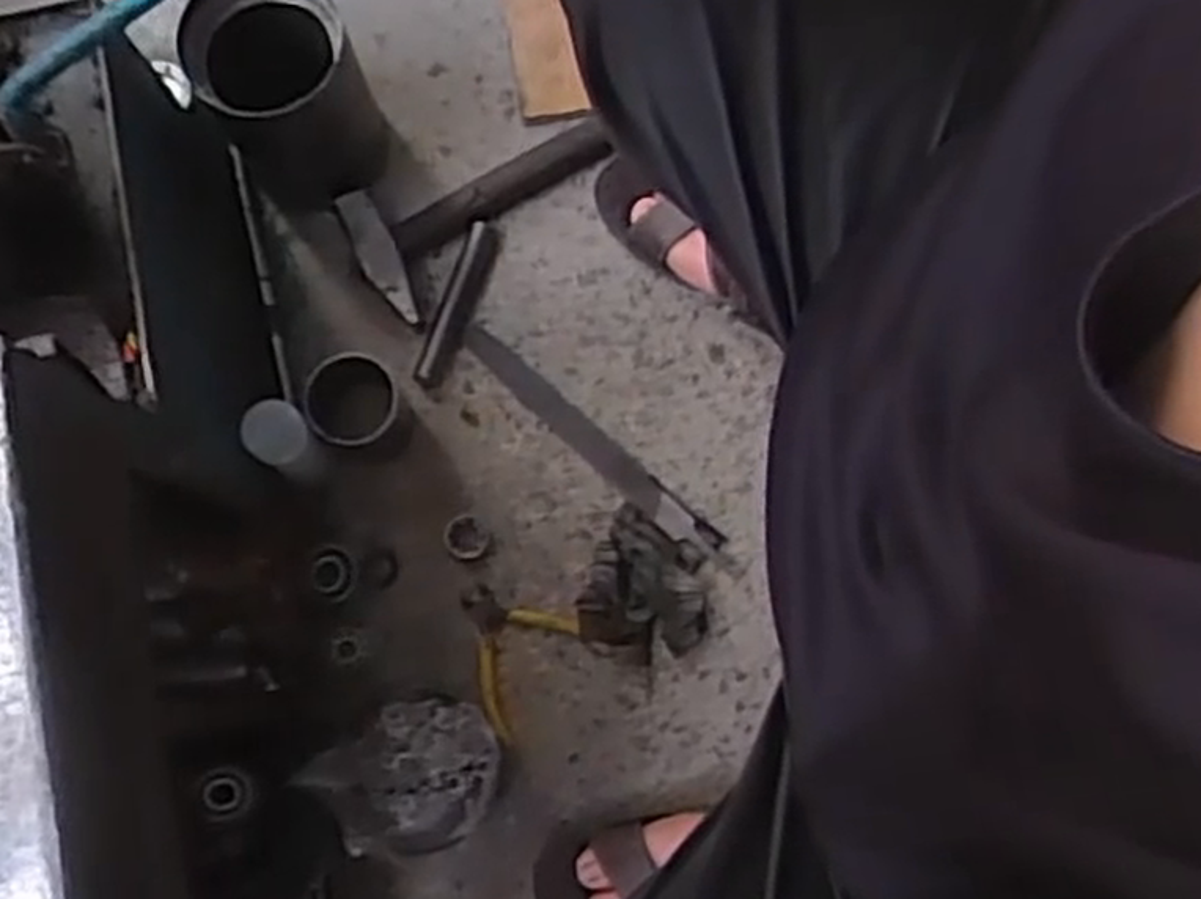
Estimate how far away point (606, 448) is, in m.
0.950
